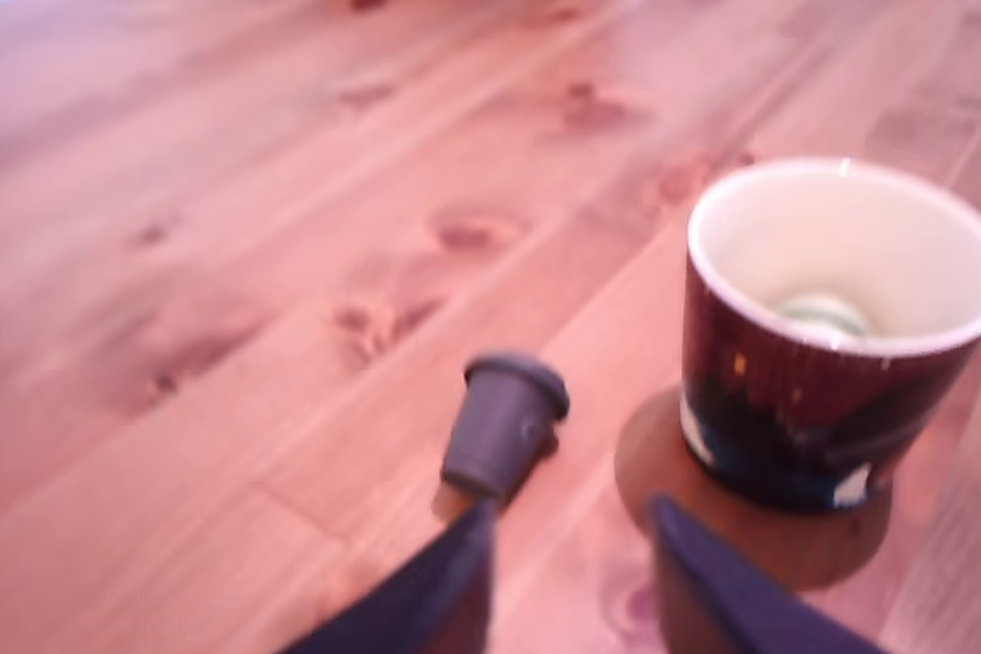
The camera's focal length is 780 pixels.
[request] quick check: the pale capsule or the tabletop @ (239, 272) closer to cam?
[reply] The pale capsule is closest.
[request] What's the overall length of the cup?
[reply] 10cm.
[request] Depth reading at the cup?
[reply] Depth: 18cm.
